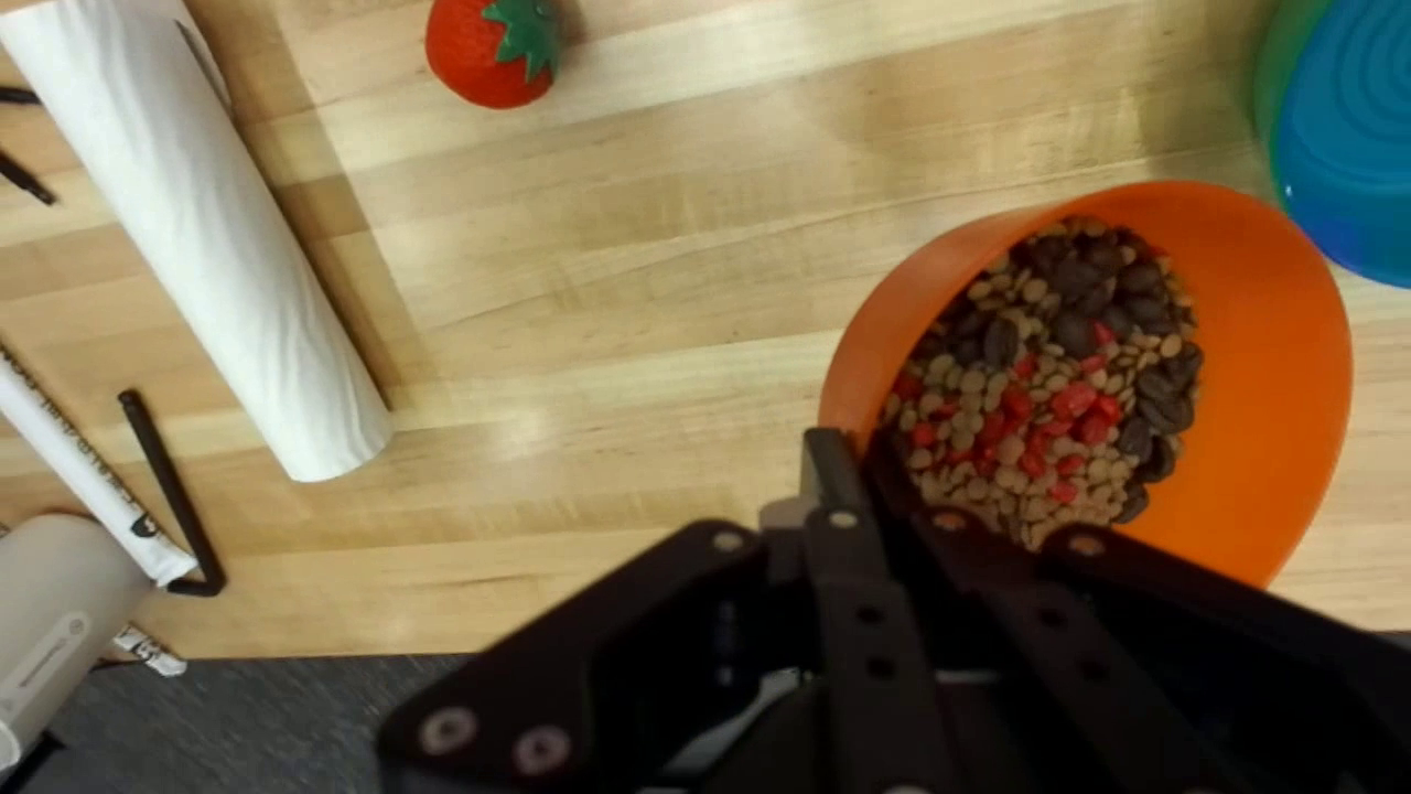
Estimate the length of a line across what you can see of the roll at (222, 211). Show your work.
True size ≈ 5.4 cm
Opposite edges: (146, 262), (266, 183)
Size in pixels = √((266 - 146)² + (262 - 183)²) = 144 px
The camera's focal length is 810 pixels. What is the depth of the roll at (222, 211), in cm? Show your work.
Distance = focal length · true size / size in pixels = 810 · 5.4 / 144 = 30.4 cm
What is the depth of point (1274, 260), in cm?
17.7
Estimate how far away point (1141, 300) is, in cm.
19.6
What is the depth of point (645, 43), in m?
0.290
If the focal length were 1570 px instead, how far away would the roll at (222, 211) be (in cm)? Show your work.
Distance = focal length · true size / size in pixels = 1570 · 5.4 / 144 = 58.9 cm
